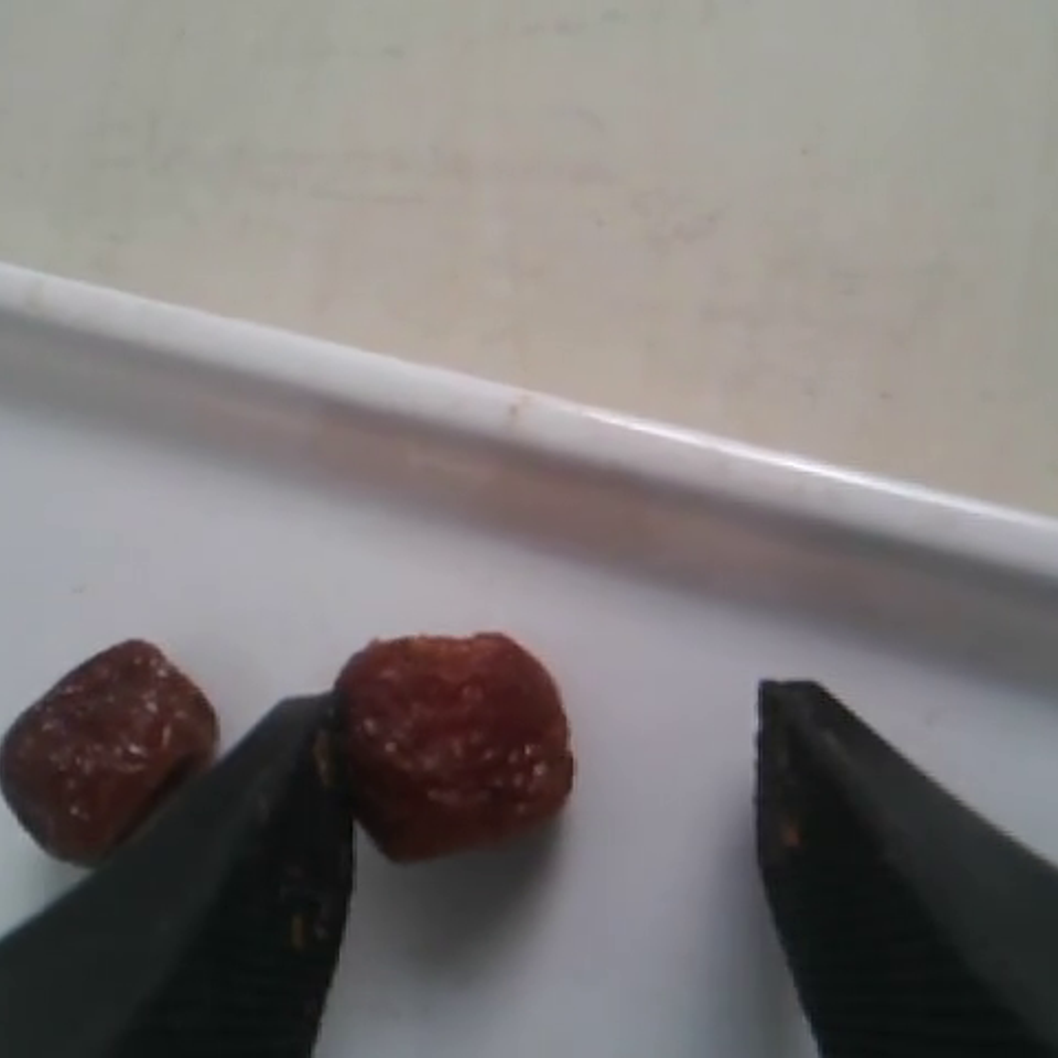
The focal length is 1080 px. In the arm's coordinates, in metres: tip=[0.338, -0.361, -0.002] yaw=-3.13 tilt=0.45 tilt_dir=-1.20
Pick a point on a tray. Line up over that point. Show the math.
Tray: pixel (76, 468)
Where the gripper would land: (549, 766)
Error right in the picture: about -0.071 m
Error up in the picture: about 0.035 m
Picture right, in the arm's axes = (cos(yaw), sin(yaw)) = (cos(-3.13), sin(-3.13)) = (-1.000, -0.012)
Picture up, in the arm's axes = (-sin(yaw), cos(yaw)) = (0.012, -1.000)
Move = error right * picture right + error up * picture up = -0.071 * (-1.000, -0.012) + 0.035 * (0.012, -1.000) = (0.071, -0.034) m
Goal = tip + move = (0.338, -0.361) + (0.071, -0.034) = (0.409, -0.395) m
Distance to move = sqrt(0.071^2 + (-0.034)^2) = 0.079 m
Lined up before the move (within 0.02 m)? 0.079 >= 0.02, so no
